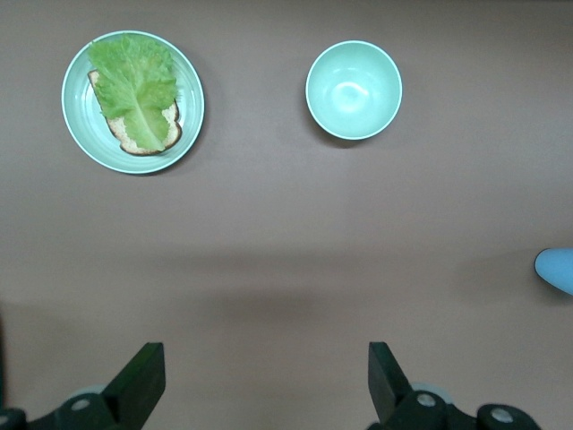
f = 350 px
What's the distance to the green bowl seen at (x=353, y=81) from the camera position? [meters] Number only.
0.516

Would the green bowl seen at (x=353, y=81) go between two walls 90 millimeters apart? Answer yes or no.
No

